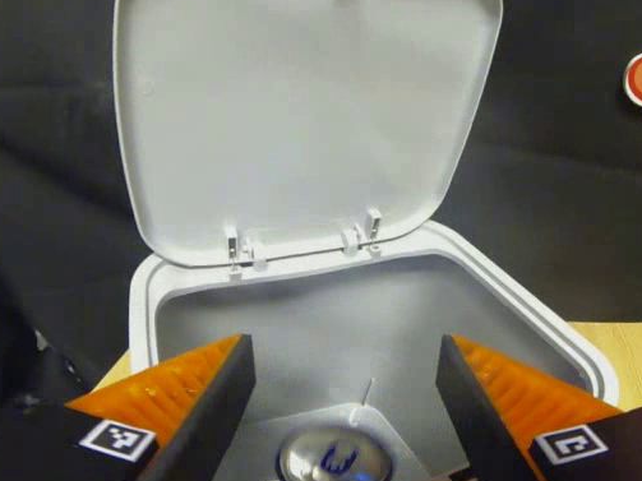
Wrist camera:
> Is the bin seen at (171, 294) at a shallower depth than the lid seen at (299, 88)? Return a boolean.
False
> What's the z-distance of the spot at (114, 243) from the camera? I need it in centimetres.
50.0 centimetres
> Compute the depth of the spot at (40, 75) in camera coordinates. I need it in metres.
0.313 metres
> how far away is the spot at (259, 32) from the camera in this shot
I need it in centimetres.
15.1 centimetres
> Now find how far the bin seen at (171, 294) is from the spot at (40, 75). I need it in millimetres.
308 millimetres
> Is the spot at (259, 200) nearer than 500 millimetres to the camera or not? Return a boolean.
True
